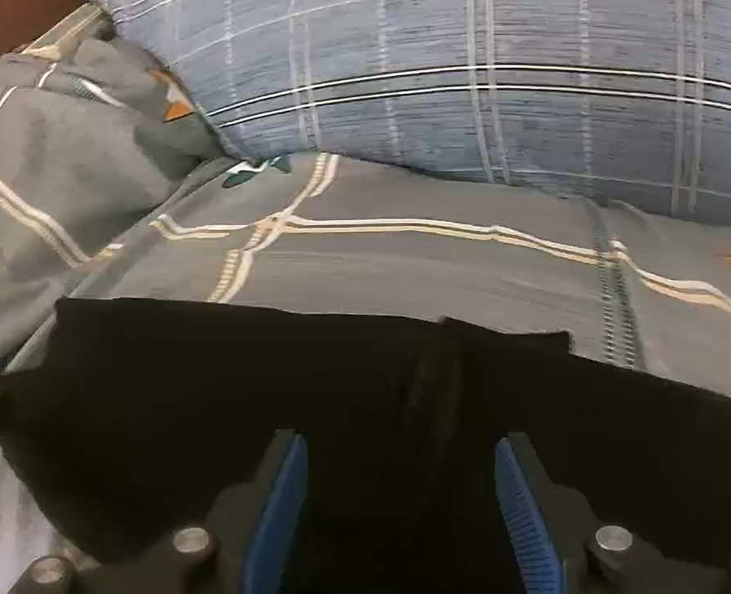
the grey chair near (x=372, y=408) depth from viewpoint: no grey chair visible
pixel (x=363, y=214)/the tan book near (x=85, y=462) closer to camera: not in the image
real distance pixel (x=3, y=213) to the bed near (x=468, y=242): 370 mm
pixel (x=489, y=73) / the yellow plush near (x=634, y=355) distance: not in this picture
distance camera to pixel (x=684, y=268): 263 mm
